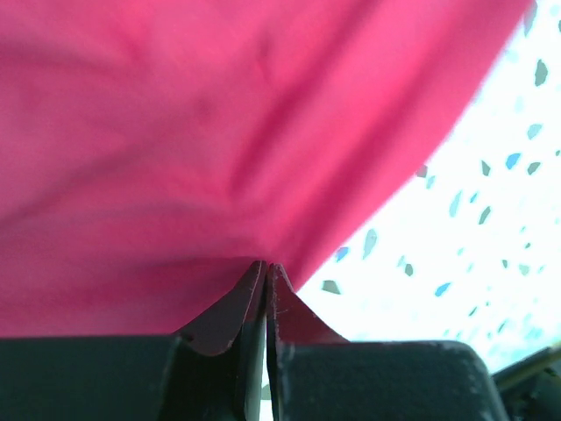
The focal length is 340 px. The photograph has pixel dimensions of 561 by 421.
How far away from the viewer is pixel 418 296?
236 mm

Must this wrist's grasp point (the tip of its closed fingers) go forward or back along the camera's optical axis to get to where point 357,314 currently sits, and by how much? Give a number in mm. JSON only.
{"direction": "forward", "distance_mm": 61}

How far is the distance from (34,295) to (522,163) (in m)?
0.296

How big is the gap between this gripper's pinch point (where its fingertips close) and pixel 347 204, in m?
0.050

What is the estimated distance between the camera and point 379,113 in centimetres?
16.2

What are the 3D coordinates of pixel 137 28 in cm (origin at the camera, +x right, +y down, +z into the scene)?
(-4.8, -6.0, 10.9)

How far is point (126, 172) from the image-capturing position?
12.1 centimetres

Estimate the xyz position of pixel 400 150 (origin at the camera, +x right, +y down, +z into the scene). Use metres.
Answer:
(0.056, -0.031, 0.169)

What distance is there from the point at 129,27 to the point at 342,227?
119mm

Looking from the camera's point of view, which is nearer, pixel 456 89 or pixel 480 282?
pixel 456 89

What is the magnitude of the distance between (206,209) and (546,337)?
0.447 m

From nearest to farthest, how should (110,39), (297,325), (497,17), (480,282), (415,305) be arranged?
(297,325)
(110,39)
(497,17)
(415,305)
(480,282)

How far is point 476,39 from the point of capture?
0.571ft

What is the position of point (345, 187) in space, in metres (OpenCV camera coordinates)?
(0.028, -0.012, 0.163)

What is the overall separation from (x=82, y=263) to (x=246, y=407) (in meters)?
0.088

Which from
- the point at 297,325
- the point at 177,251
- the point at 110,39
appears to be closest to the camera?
the point at 297,325

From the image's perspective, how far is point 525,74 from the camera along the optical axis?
21.1cm

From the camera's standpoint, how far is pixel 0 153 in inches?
4.03

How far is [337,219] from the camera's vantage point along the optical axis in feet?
0.545

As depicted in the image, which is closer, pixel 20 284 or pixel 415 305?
pixel 20 284

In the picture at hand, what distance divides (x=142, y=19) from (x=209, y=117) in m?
0.037

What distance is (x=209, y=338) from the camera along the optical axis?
0.235ft

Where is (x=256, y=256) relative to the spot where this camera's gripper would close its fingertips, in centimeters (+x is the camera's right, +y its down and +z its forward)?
(-0.5, -0.5, 0.6)

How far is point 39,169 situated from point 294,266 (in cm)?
10.8

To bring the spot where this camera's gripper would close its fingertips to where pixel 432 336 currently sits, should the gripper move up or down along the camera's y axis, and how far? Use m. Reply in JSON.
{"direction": "down", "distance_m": 0.071}

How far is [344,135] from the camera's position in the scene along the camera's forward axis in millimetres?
157
